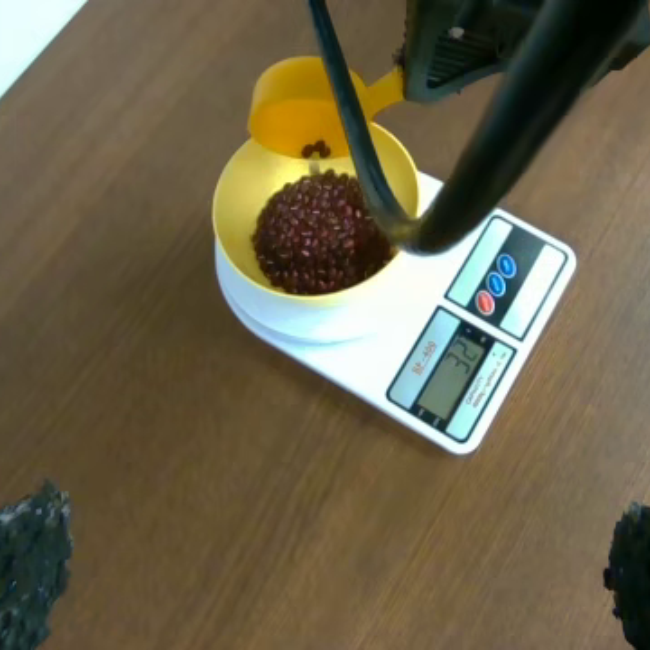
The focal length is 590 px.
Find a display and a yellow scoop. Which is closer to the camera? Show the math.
Display: pixel (459, 363), depth ≈ 35.9 cm
Yellow scoop: pixel (295, 118), depth ≈ 29.8 cm
Comparison: 29.8 < 35.9
Closer to the camera: yellow scoop
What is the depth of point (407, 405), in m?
0.352
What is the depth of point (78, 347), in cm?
41.4
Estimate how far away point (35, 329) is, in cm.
42.3
